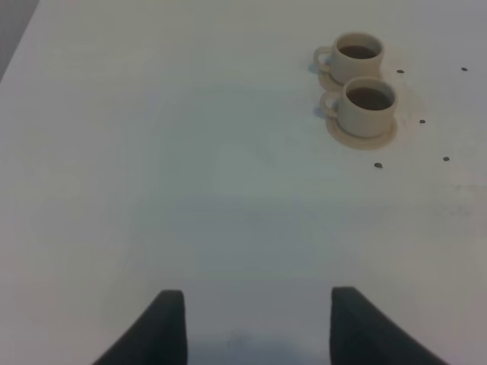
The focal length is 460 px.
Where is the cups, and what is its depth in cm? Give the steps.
Position in the image: (357, 55)
Edges: (317, 65), (384, 50)
Size in pixels = √((384 − 317)² + (65 − 50)²) = 69 px
Real size ≈ 6.3 cm
Depth = focal length × real size ÷ size in pixels = 460 × 6.3 ÷ 69 = 42.0 cm
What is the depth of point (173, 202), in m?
0.358
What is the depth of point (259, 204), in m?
0.359
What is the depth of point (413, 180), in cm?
37.6
